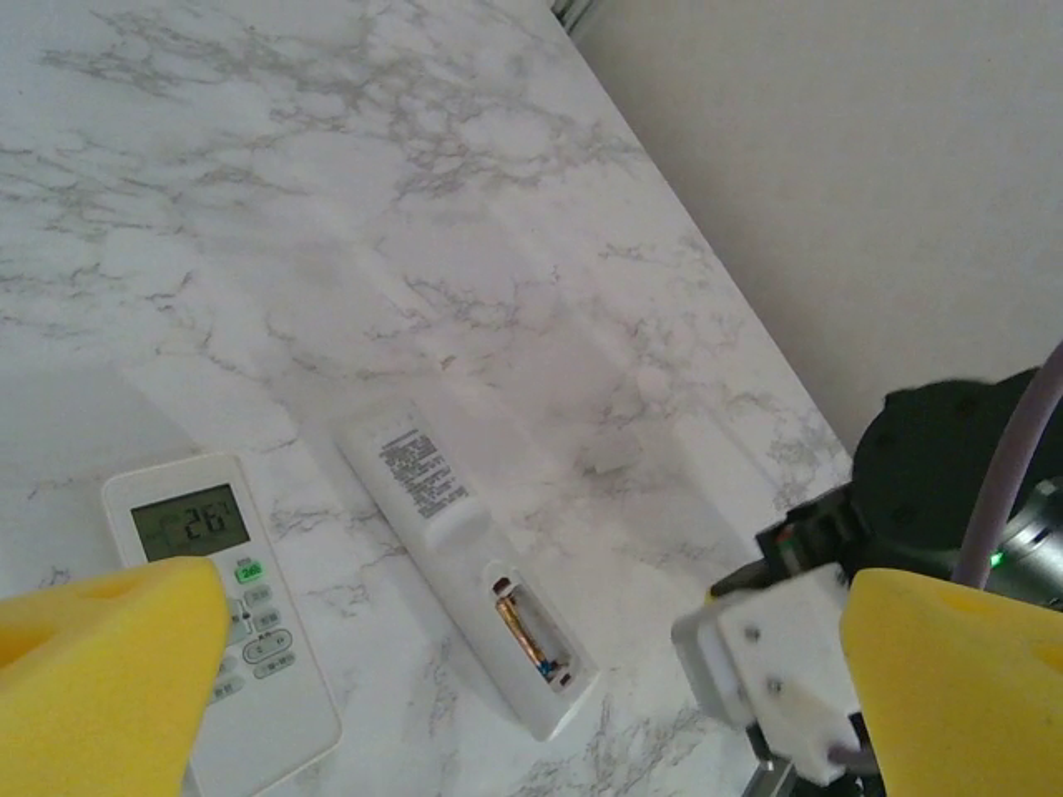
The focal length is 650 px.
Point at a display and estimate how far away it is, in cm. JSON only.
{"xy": [196, 523], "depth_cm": 25.9}
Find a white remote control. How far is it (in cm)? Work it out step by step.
Position in the image: (537, 663)
Edges: (363, 411), (573, 715)
Size in pixels = sqrt((573 - 363)^2 + (715 - 411)^2) = 369 px
Real size ≈ 18.3 cm
Distance = focal length * real size / size in pixels = 650 * 18.3 / 369 = 32.2 cm
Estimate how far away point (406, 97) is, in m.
0.51
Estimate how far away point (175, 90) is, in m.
0.38
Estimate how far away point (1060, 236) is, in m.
0.57
